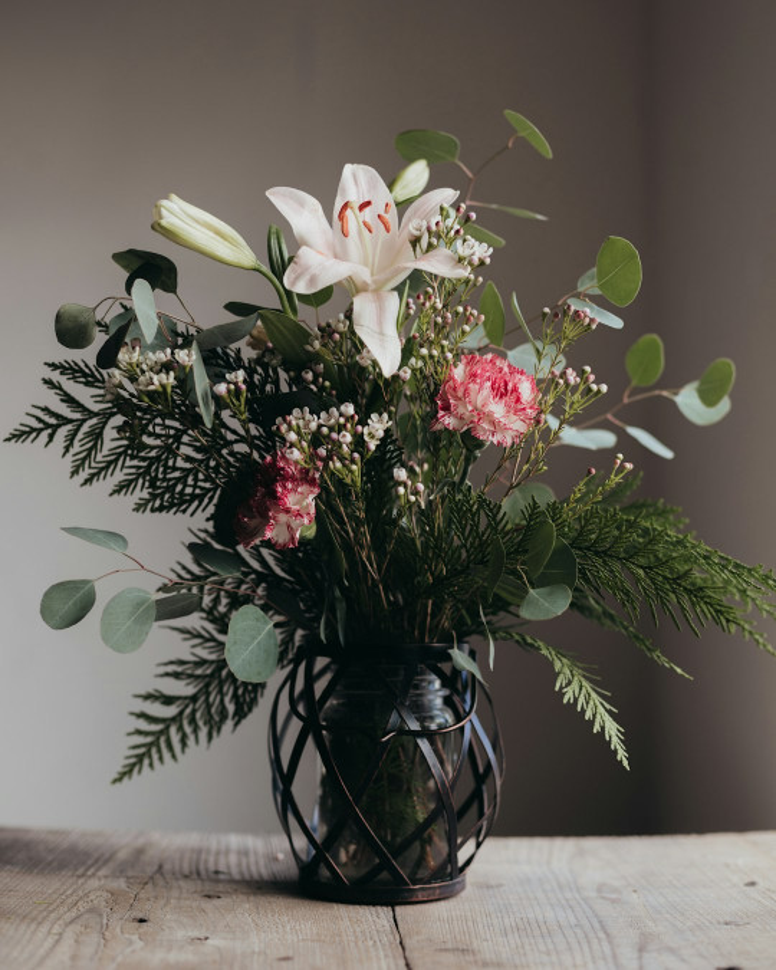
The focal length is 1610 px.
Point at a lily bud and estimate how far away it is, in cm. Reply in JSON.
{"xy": [201, 233], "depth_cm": 111.0}
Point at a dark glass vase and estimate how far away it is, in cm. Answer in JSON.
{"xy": [385, 773], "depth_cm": 115.6}
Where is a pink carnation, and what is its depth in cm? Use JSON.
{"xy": [487, 400], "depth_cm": 108.7}
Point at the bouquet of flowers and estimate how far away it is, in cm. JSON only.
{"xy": [375, 450], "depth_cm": 117.3}
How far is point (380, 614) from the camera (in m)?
1.17
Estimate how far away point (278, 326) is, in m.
1.13
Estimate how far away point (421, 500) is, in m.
1.14
